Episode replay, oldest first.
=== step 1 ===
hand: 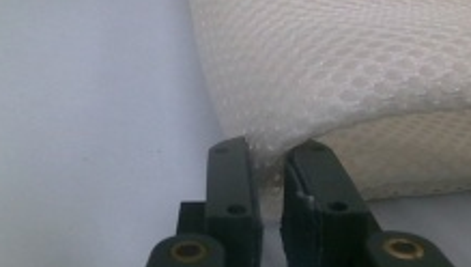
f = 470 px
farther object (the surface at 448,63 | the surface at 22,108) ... The surface at 22,108.
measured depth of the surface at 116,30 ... 0.172 meters.
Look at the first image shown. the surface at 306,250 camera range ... 0.080 meters.
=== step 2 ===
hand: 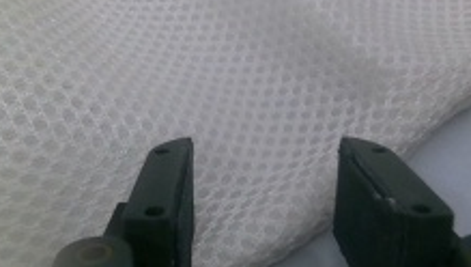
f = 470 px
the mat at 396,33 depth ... 0.135 meters.
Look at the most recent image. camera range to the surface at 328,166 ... 0.104 meters.
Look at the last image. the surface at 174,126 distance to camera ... 0.118 meters.
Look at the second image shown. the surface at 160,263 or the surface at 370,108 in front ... The surface at 160,263.
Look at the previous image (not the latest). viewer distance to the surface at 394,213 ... 0.120 meters.
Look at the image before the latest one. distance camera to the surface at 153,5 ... 0.179 meters.
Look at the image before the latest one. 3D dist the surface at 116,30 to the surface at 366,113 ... 0.113 meters.
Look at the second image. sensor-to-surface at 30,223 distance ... 0.097 meters.
